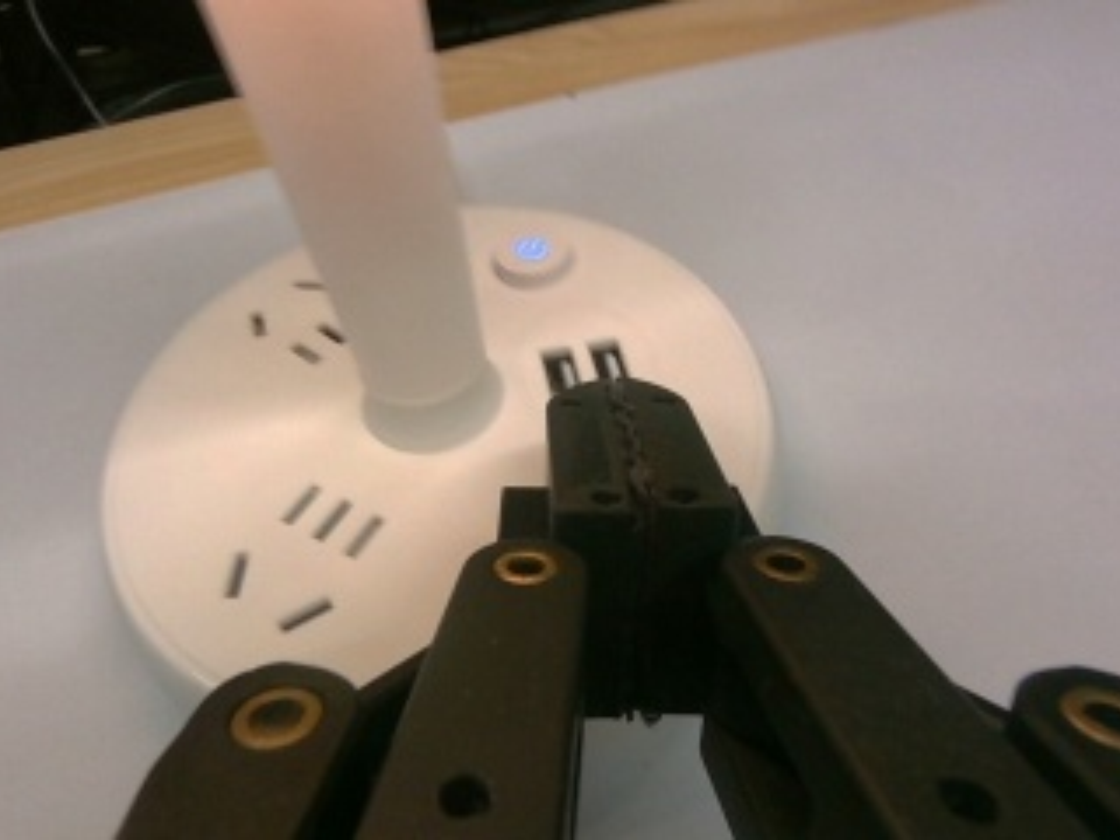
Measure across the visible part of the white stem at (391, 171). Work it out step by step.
True size ≈ 2.1 cm
Opposite edges: (296, 213), (447, 147)
Size in pixels = √((447 − 296)² + (213 − 147)²) = 165 px
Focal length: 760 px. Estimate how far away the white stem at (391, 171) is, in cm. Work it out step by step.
Depth = focal length × true size ÷ size in pixels = 760 × 2.1 ÷ 165 = 9.7 cm
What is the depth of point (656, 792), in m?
0.12
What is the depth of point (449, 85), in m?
0.29
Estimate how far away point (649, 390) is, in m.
0.11
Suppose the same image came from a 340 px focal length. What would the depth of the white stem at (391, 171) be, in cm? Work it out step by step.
Depth = focal length × true size ÷ size in pixels = 340 × 2.1 ÷ 165 = 4.3 cm
